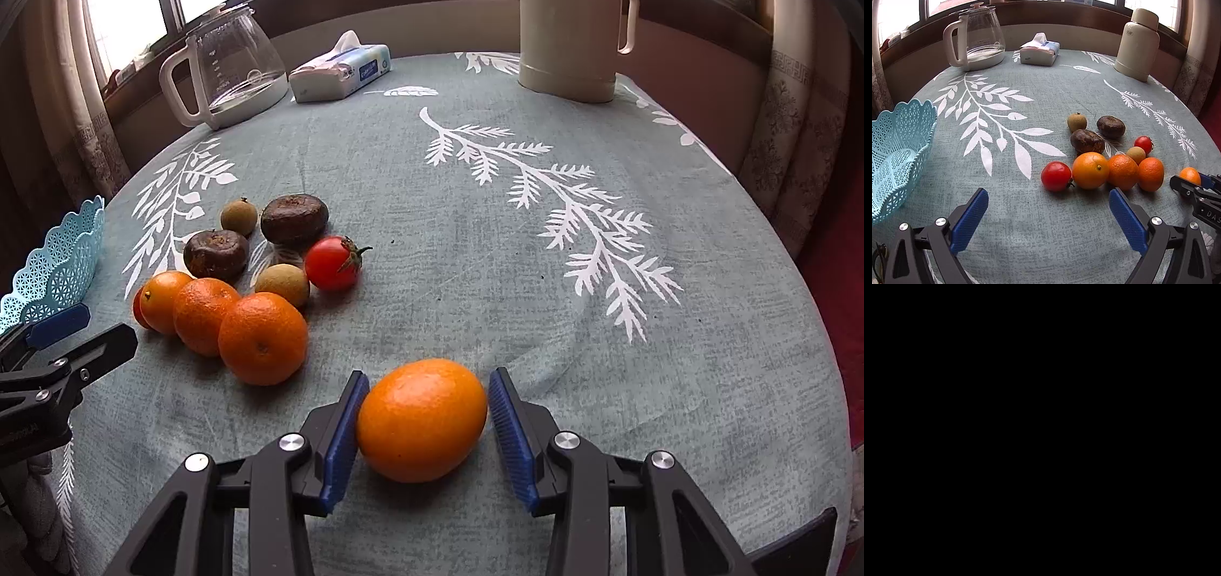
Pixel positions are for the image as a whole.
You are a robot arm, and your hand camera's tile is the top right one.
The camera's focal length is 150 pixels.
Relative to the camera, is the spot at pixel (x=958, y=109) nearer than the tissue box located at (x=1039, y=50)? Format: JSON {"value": true}
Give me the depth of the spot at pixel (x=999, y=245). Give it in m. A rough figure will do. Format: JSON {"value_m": 0.11}
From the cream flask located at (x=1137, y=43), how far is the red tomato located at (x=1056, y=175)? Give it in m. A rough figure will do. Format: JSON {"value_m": 0.45}
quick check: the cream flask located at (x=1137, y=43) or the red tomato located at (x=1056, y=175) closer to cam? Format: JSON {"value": "red tomato"}
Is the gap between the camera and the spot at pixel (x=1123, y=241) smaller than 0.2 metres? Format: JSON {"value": true}
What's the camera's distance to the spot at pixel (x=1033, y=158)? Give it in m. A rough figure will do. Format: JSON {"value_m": 0.18}
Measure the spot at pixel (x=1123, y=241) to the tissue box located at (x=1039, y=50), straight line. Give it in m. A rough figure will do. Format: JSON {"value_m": 0.43}
